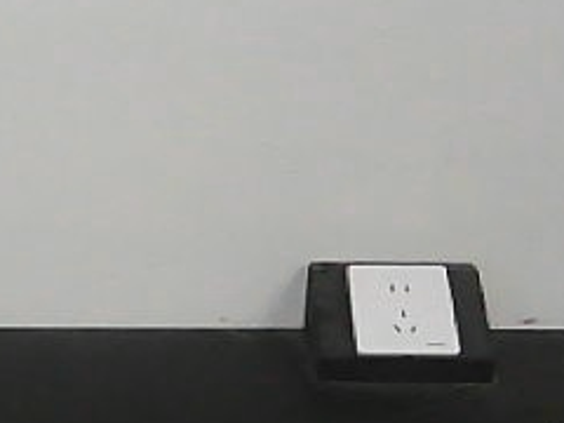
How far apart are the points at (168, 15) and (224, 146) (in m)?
0.123
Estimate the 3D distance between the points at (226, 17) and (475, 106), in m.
0.222
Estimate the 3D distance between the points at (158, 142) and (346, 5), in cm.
19.0
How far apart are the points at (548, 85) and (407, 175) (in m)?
0.135
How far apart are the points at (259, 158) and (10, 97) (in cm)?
21.7
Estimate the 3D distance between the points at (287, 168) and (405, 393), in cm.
21.2
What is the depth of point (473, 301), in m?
1.001
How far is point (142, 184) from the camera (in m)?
0.998
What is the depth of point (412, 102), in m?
0.960
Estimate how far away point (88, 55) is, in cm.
94.7
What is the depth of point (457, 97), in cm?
95.7
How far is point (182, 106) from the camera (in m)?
0.964
